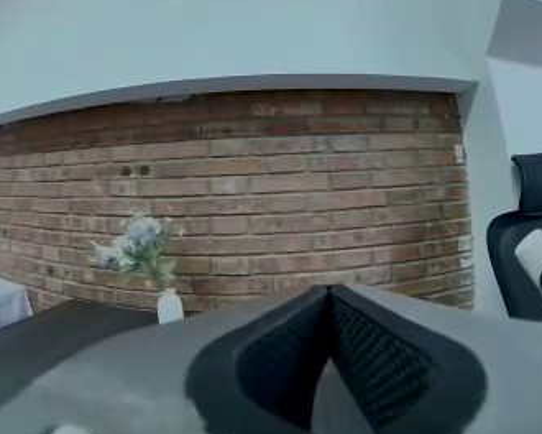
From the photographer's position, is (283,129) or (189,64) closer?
(189,64)

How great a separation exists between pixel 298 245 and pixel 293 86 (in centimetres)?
45.7

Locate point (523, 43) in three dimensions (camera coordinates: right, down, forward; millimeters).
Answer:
(735, -476, 373)

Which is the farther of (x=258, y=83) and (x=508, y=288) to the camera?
(x=258, y=83)

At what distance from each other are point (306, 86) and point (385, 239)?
507mm

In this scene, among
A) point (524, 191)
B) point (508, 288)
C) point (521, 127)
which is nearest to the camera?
point (524, 191)

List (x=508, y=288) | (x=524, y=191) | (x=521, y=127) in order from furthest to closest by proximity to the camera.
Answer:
(x=521, y=127) > (x=508, y=288) > (x=524, y=191)

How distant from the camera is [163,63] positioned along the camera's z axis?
1.951 ft

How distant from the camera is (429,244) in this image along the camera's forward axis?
679 mm

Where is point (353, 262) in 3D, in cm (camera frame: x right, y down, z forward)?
(23.7, 13.8, 70.9)

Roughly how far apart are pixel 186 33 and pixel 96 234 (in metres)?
0.69

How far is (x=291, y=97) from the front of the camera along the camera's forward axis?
69.2 centimetres

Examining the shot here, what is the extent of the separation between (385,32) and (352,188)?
477 mm

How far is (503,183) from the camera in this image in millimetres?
490

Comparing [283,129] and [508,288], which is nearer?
[508,288]

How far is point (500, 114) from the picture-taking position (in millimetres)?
450

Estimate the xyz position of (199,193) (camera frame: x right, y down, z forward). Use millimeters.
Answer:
(-213, -66, 743)

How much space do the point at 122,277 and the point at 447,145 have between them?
113.5cm

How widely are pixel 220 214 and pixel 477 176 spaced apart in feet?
2.62

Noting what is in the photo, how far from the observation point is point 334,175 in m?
0.70

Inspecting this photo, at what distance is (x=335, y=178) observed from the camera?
69.7 cm

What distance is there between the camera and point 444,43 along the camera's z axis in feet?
1.64

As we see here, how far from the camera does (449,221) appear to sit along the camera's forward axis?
66.5 centimetres
